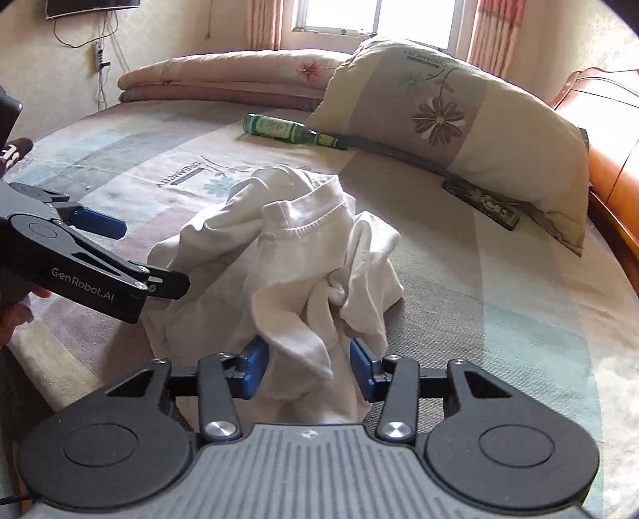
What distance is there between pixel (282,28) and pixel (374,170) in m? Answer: 2.452
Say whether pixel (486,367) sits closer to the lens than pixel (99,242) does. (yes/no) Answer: Yes
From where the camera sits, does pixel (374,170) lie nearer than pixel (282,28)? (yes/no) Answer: Yes
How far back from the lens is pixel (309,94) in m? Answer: 0.792
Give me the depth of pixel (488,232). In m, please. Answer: 0.412
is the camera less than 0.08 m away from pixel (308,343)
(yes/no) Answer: No
